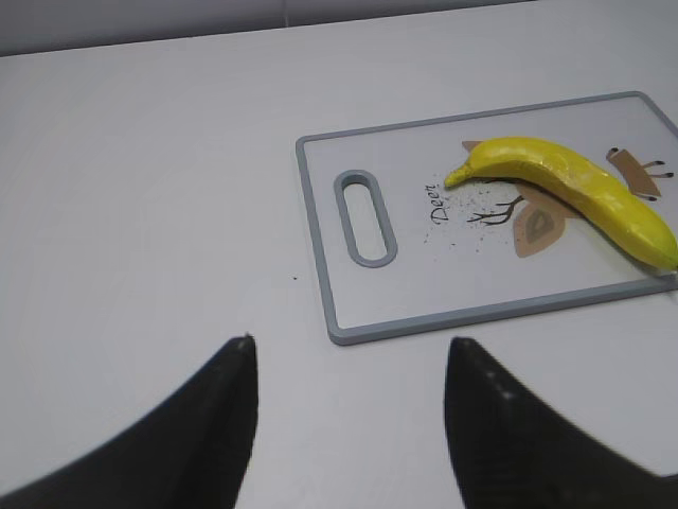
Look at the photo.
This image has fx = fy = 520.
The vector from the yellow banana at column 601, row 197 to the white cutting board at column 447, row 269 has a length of 12.7 centimeters.
